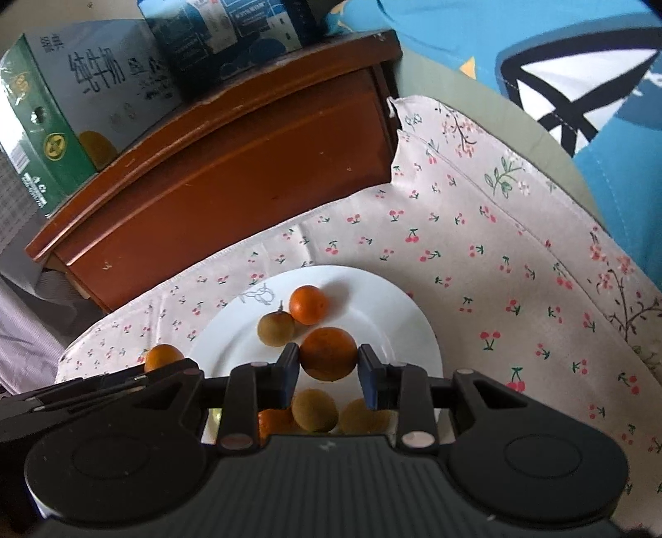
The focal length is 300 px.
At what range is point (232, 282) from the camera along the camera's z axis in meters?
0.310

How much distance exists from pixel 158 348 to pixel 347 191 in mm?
251

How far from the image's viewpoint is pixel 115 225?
0.283 meters

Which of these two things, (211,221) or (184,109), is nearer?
(184,109)

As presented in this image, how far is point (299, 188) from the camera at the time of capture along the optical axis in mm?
319

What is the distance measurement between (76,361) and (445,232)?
50.3 centimetres

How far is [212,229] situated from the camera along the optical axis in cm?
32.5

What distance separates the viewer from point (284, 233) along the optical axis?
0.329m

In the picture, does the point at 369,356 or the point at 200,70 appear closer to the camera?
the point at 369,356

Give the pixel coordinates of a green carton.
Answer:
(62,116)

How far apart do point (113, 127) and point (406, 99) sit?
1.022ft

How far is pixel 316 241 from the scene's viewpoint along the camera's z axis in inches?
12.04

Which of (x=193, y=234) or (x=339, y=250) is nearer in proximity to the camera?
(x=339, y=250)

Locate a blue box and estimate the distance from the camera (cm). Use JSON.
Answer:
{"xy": [232, 37], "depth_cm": 34.5}

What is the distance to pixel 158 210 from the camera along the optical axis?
29.0 cm

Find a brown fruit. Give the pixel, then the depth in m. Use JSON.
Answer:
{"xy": [274, 328], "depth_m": 0.222}

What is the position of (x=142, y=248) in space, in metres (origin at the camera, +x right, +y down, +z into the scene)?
(-0.216, -0.034, 0.314)

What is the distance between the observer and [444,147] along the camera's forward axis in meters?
0.221

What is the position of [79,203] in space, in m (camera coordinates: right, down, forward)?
(-0.257, -0.077, 0.237)

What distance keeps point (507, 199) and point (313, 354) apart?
156 millimetres
